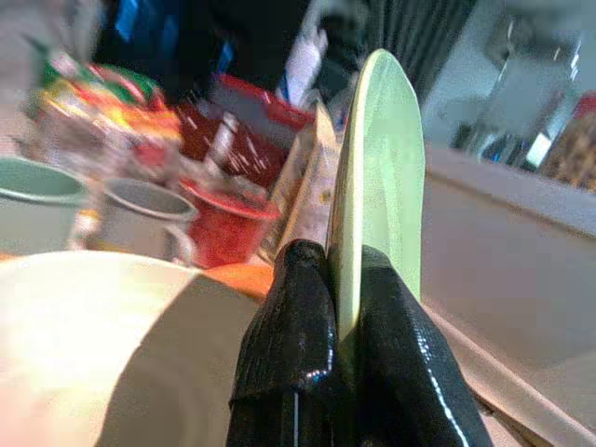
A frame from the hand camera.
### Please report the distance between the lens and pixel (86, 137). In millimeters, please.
416 millimeters.

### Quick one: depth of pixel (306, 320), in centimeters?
6.1 centimeters.

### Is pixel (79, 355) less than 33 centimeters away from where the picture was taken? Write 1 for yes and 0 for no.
1

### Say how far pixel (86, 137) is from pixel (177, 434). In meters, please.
0.361 meters.

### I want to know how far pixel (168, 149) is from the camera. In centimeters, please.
47.4 centimeters.

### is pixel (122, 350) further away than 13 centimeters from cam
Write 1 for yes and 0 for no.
1

